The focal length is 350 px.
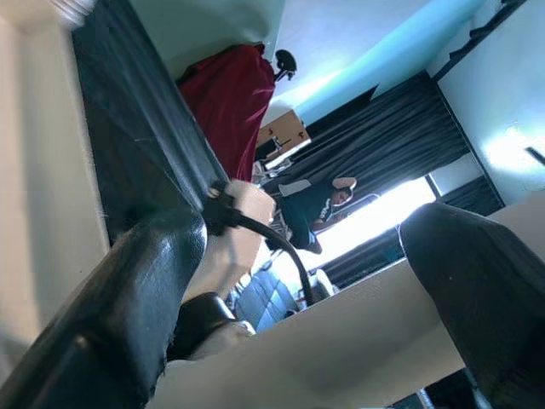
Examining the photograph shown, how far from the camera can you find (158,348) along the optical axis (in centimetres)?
7.3

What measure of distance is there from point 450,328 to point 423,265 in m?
0.018

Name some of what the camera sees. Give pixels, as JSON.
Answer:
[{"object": "person", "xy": [312, 210]}]

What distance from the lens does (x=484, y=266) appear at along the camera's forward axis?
0.224ft

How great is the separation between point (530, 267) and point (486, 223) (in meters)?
0.014

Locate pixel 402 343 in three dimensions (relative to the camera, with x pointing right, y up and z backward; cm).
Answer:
(3.4, -3.7, -9.2)

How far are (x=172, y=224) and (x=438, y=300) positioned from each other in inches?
2.67

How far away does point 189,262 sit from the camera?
9.1 centimetres

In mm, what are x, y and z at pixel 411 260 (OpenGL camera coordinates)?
(40, -16, -101)

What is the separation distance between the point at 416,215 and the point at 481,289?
0.032 m

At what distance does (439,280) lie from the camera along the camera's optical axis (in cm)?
8.5

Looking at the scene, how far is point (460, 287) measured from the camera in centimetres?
7.6

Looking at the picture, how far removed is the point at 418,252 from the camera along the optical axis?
0.096 meters

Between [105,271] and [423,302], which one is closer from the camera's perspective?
[105,271]

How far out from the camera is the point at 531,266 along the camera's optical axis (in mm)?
64

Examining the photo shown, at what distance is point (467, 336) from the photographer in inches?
2.98
